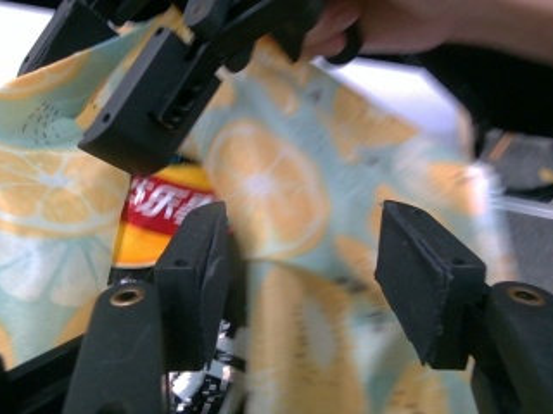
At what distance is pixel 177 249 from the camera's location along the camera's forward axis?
0.233 ft

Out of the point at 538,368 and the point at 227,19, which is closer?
the point at 538,368

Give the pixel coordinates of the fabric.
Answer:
(282, 188)

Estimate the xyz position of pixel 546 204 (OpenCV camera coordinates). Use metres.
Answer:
(0.889, -0.008, 1.244)

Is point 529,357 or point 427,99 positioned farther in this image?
point 427,99

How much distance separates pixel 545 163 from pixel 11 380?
1.659 meters

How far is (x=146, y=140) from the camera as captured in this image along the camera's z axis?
0.274 feet

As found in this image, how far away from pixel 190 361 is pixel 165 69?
60 millimetres

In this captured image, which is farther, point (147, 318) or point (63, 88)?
point (63, 88)

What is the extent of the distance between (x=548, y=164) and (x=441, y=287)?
1.595 metres

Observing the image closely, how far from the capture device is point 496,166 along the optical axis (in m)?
1.335

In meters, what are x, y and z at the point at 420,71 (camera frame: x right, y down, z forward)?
(0.134, -0.126, 0.351)

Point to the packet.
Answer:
(161, 214)

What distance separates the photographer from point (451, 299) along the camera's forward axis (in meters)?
0.074

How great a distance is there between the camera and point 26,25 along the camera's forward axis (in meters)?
0.385

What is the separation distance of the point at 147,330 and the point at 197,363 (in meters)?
0.017

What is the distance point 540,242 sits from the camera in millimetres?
1142

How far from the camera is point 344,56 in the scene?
20.3cm

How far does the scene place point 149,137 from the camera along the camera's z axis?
0.276 feet
